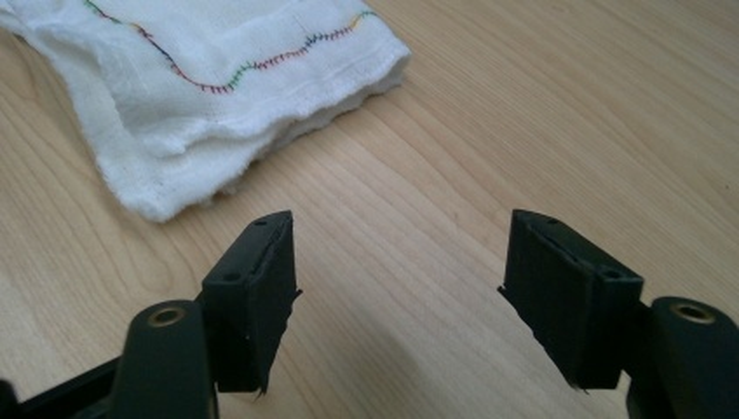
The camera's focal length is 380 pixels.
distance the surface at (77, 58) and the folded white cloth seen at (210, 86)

Approximately 0.051 m

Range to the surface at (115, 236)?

Approximately 0.137 m

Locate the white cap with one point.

Not visible

